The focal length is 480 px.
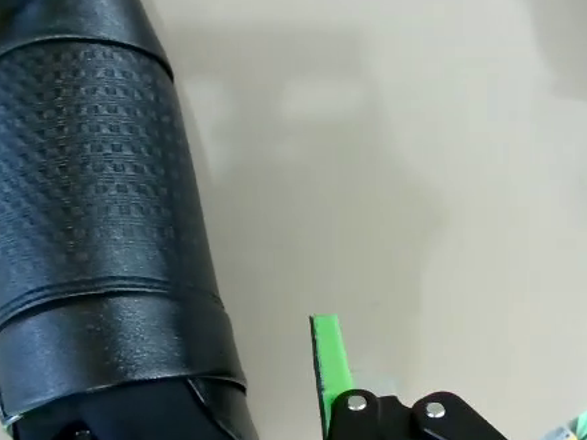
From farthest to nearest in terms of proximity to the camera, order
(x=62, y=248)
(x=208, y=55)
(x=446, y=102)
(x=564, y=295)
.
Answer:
1. (x=564, y=295)
2. (x=446, y=102)
3. (x=208, y=55)
4. (x=62, y=248)

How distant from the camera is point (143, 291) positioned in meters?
0.115

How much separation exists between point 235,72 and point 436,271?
12.2cm

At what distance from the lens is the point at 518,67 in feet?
0.640

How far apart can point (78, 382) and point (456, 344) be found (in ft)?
0.594

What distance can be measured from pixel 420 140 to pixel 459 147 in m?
0.019

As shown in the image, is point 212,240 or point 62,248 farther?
point 212,240

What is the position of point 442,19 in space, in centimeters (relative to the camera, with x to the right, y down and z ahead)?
(6.3, -8.3, 18.4)

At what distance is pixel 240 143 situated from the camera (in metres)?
0.183

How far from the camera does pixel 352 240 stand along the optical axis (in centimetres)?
20.1

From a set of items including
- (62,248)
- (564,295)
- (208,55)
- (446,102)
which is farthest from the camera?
(564,295)

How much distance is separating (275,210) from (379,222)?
0.044 m

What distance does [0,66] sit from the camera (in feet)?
0.395

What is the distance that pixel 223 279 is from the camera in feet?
0.643

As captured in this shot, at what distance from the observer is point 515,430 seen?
0.820ft

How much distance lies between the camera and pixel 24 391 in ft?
0.340

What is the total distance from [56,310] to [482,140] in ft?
0.584

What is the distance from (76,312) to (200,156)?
9.0 centimetres

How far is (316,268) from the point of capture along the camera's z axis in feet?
0.661

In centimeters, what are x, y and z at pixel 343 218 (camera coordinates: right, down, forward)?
(2.1, -0.1, 19.8)

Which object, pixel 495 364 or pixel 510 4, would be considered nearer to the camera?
pixel 510 4

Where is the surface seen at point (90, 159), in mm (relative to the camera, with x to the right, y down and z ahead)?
(-54, -16, 120)

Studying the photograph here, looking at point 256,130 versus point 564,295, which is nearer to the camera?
point 256,130
